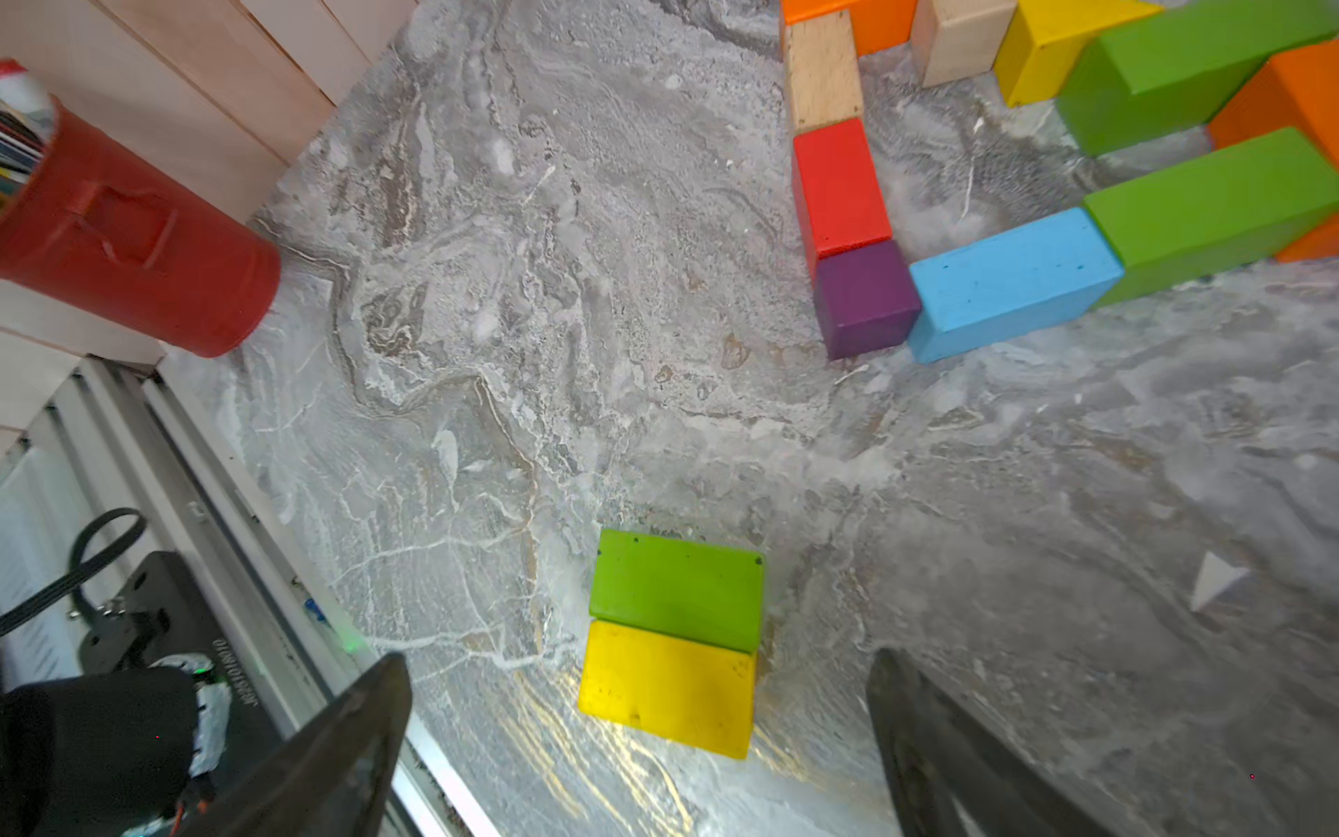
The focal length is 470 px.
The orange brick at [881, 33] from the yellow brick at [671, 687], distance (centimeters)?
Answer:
28.9
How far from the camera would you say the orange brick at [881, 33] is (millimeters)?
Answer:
229
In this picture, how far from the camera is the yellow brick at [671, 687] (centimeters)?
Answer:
15.4
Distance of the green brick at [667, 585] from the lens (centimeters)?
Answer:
16.4
